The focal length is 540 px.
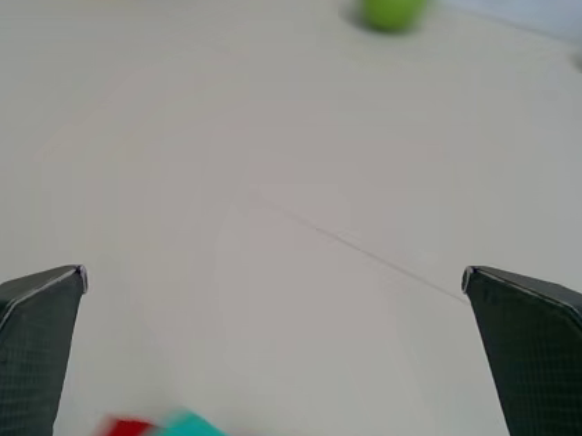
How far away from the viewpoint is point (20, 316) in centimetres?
7.1

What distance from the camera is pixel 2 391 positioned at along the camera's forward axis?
0.213 ft

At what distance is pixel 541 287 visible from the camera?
0.086 meters

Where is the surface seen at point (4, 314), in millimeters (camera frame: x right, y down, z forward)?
(-37, 13, 68)

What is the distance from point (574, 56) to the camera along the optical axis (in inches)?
21.25

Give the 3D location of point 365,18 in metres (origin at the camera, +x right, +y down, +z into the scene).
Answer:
(0.075, -0.204, 0.569)

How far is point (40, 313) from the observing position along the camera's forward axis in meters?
0.079

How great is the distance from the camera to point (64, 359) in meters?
0.092

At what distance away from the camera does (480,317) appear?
10.3 centimetres

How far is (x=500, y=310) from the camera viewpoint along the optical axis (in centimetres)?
9.5

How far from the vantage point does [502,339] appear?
9.4 centimetres

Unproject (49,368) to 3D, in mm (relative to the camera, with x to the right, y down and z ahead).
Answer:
(-38, 24, 82)
